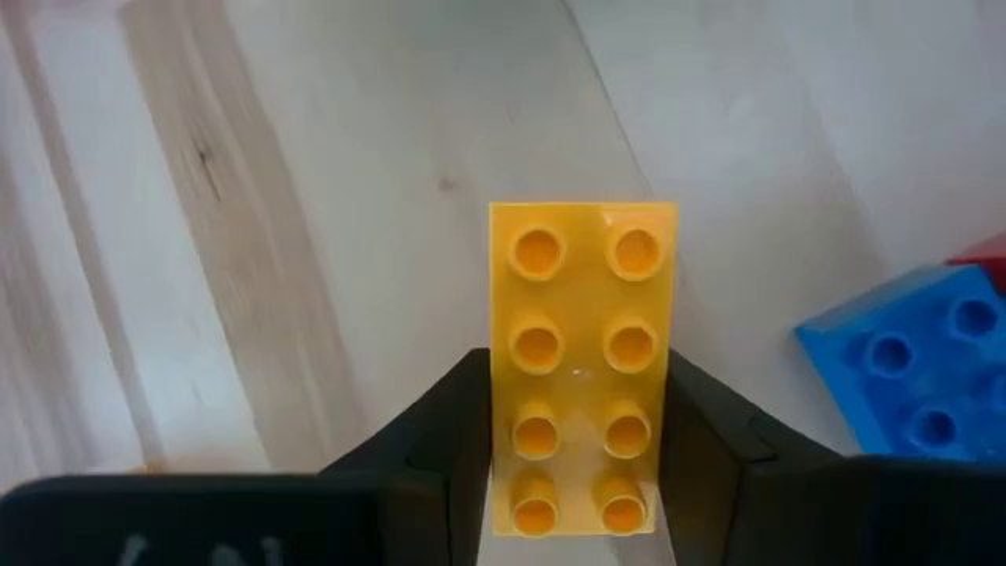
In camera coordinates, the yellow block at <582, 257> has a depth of 8.5cm.
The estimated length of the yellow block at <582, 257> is 6.0cm.
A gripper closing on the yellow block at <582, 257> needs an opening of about 3.0cm.
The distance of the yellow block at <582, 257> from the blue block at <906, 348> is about 7.0cm.
